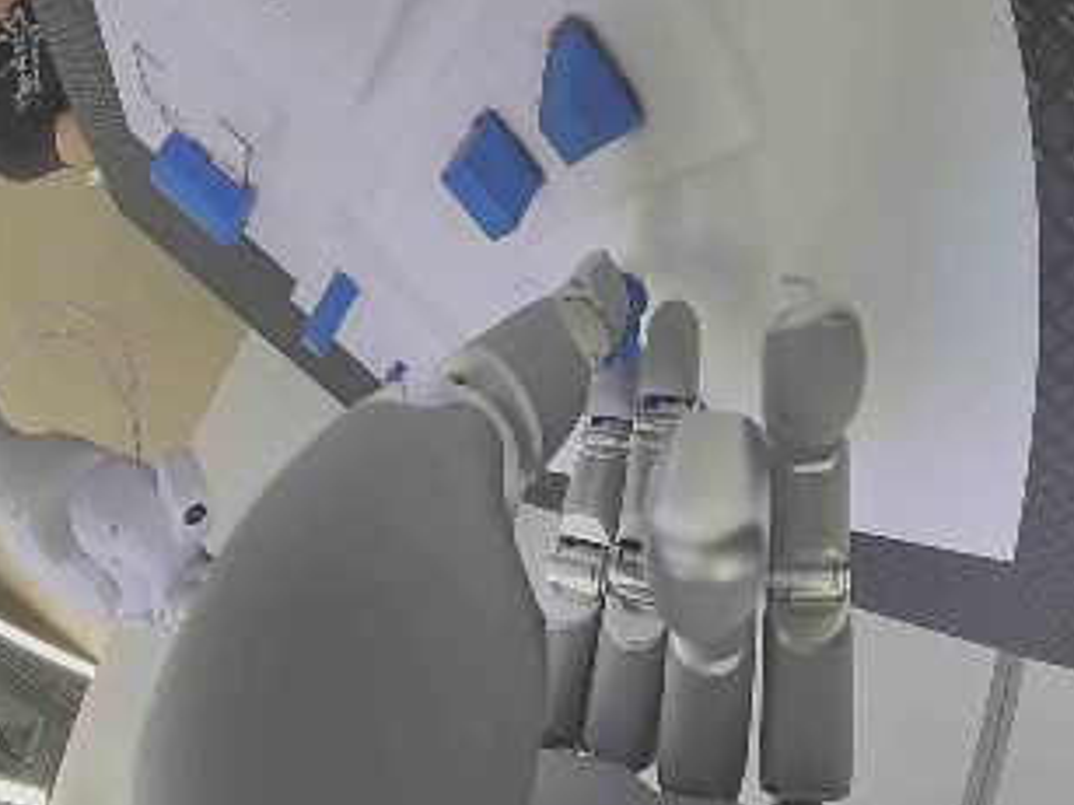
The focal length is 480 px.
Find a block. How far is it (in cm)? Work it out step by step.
Position in the image: (495, 180)
Opposite edges: (464, 141), (522, 211)
Apparent span = sqrt((522 - 464)^2 + (211 - 141)^2) = 91 px
True span: about 2.0 cm
Depth = focal length * true span / apparent span = 480 * 2.0 / 91 = 10.5 cm
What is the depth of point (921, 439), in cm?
11.4
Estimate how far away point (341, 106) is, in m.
0.139
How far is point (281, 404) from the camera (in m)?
1.740
